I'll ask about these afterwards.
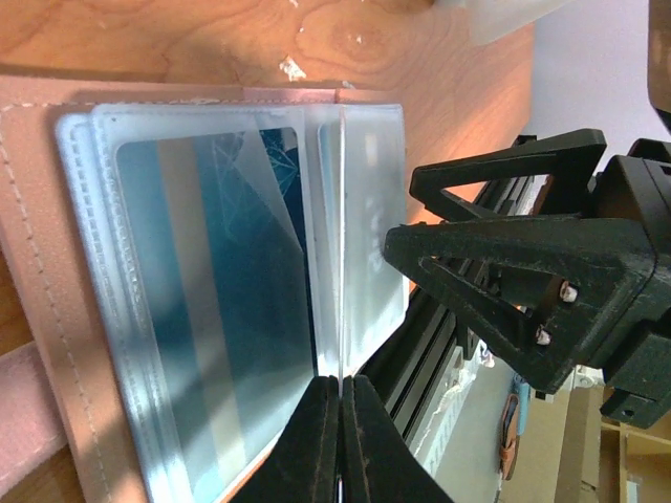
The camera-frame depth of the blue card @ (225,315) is 103 millimetres.
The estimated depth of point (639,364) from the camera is 122 millimetres.
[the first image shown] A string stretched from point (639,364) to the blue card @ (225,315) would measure 122 millimetres.
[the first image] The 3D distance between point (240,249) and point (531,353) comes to 106 millimetres.
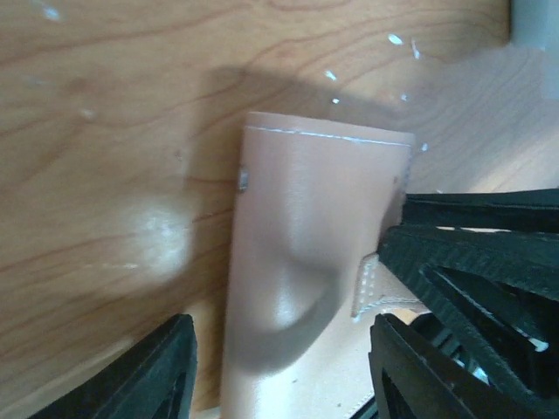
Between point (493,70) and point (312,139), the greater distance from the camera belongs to point (493,70).
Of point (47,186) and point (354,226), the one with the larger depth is point (354,226).
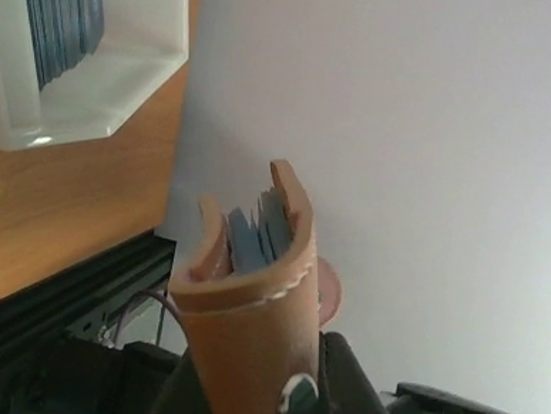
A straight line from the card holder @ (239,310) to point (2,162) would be 362 millimetres long.
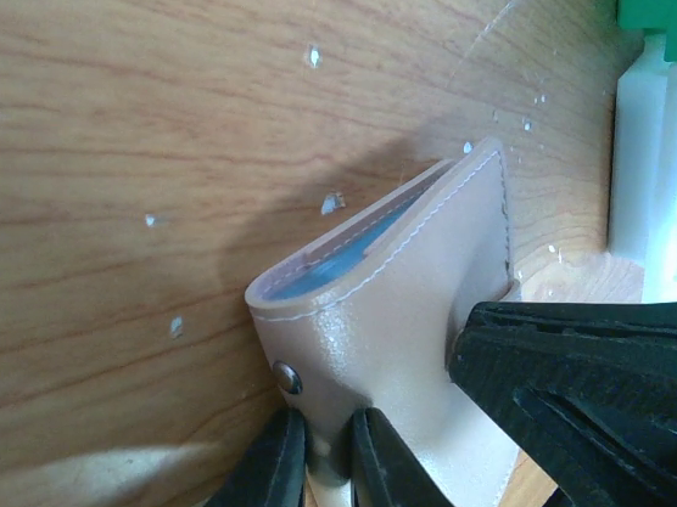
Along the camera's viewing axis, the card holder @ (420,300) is 96 millimetres out.
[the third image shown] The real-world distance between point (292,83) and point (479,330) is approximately 391 millimetres.
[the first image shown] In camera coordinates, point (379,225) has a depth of 163 millimetres.
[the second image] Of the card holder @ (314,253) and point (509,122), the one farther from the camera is point (509,122).
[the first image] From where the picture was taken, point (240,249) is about 105 millimetres away.
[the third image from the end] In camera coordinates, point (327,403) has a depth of 129 millimetres.
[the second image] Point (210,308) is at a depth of 101 millimetres.
